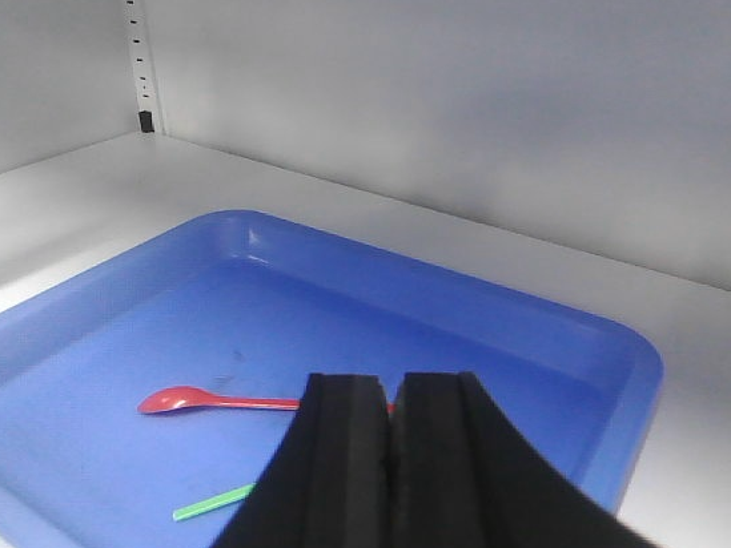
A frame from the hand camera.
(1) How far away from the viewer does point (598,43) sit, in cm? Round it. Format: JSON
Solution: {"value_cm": 44}
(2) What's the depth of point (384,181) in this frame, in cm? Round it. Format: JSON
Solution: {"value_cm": 60}
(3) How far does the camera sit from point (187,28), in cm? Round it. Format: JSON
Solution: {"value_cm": 66}
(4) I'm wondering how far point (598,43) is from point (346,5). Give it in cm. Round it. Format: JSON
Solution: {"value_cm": 21}
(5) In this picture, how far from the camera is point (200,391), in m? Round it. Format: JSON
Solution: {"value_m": 0.35}
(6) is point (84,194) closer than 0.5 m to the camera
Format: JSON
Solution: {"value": false}
